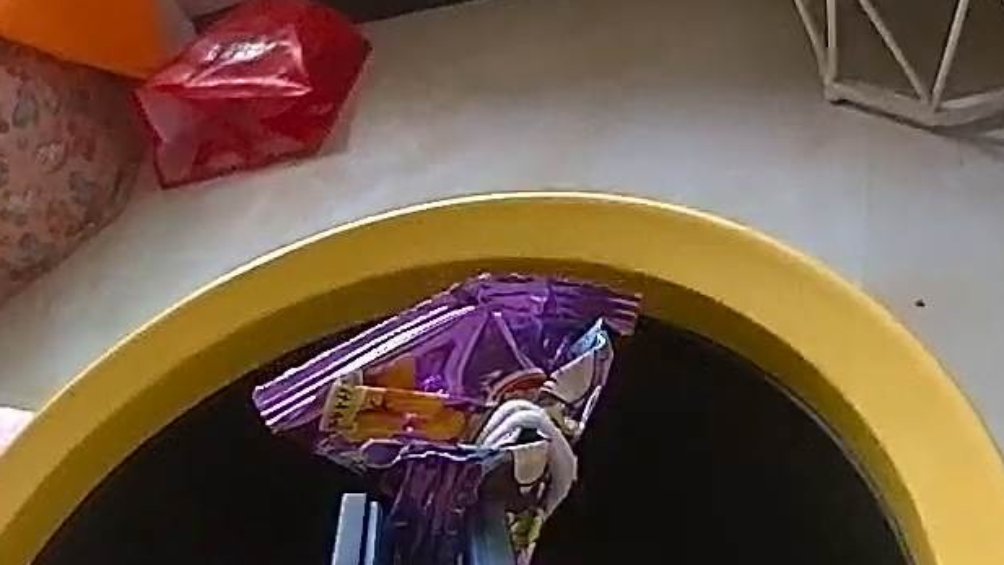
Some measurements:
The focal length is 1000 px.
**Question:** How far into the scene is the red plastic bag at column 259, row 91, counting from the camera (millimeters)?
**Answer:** 1393

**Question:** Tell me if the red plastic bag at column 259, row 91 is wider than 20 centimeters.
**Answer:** yes

